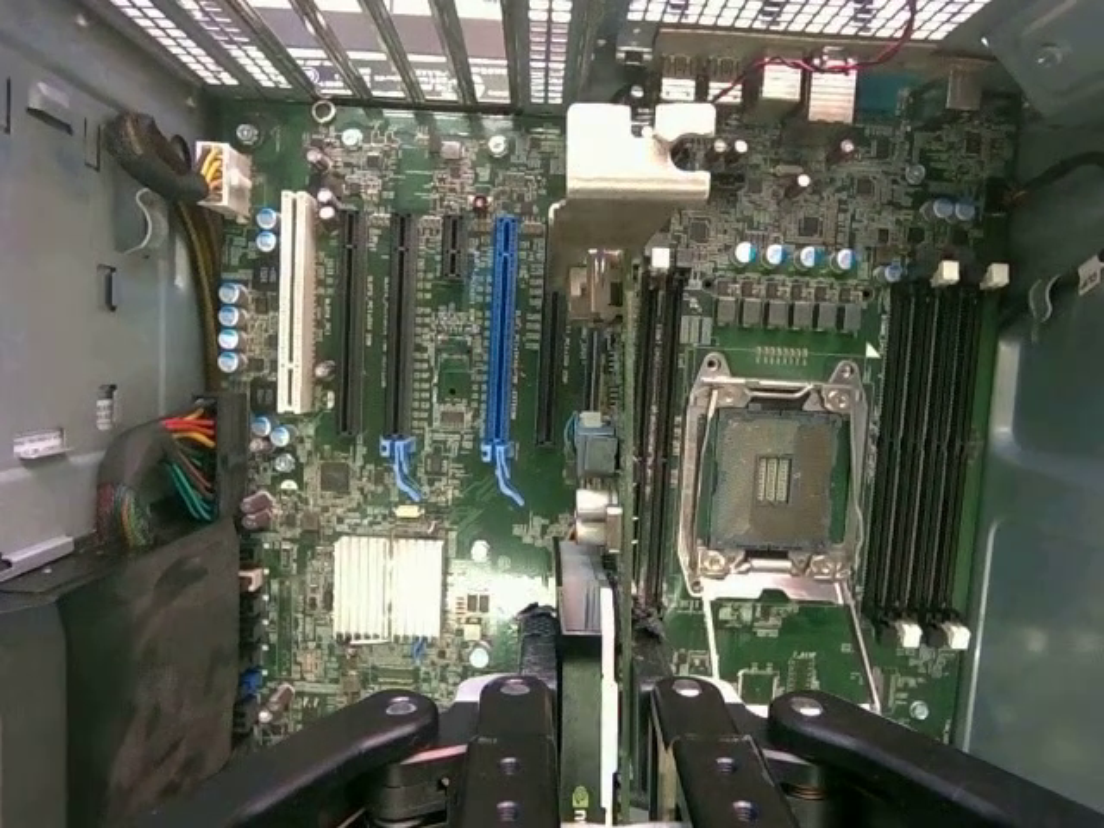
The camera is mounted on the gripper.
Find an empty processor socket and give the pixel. (777, 476)
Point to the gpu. (589, 606)
